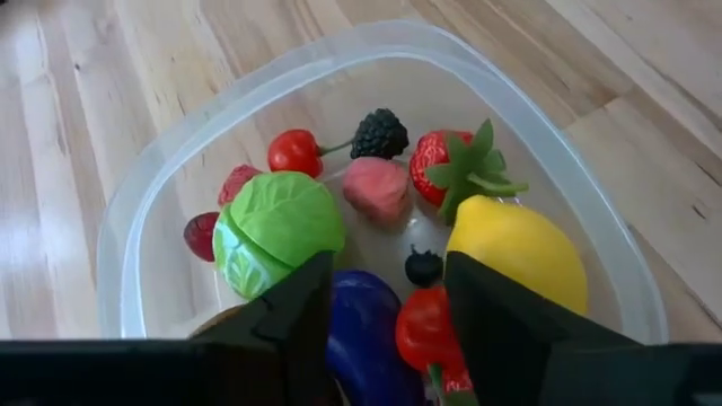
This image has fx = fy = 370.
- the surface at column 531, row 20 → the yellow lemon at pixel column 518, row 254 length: 13.6 centimeters
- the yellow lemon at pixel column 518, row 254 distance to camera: 11.1 centimeters
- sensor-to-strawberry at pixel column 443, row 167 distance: 13.0 centimeters
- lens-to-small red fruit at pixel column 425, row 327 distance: 11.1 centimeters
